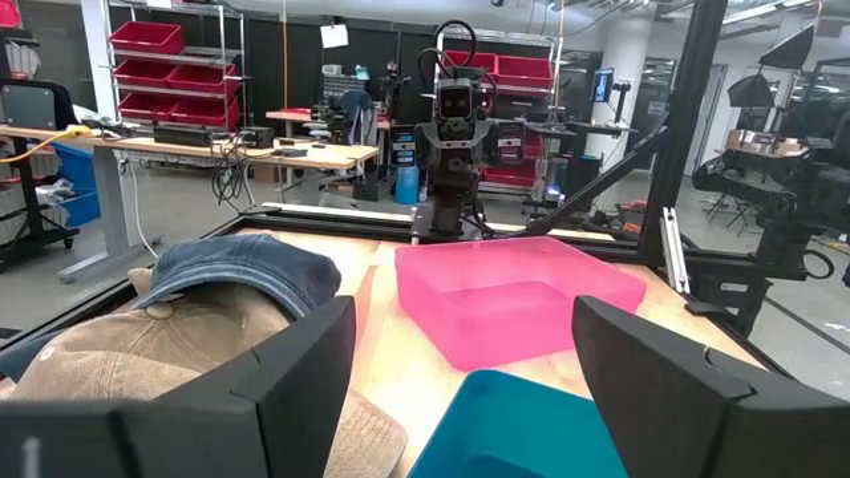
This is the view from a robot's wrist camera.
Operator: Sideways adjustment for the beige hat located at [120, 345]? Answer in a sentence.
Robot: Taken left-right from the claw, the beige hat located at [120, 345] is located 20.8 centimetres left.
Operator: how far in front of the tool tip is the beige hat located at [120, 345], along the approach
Answer in a sentence.
Robot: The approach-axis offset between the TCP and the beige hat located at [120, 345] is 13.6 centimetres.
Operator: Does the end effector need a leftward or rightward shift to align with the denim hat located at [249, 259]? Answer in a sentence.
Robot: In this image, the denim hat located at [249, 259] sits on the gripper's left.
Operator: Looking through the wrist camera, do I go up or down to face the beige hat located at [120, 345] head-on? Answer in a sentence.
Robot: Going by the hand-eye camera, the hand must shift toward the beige hat located at [120, 345] down.
Operator: Would the gripper still be short of the denim hat located at [249, 259] after advancing 14 centimetres in the direction it points?
Robot: Yep.
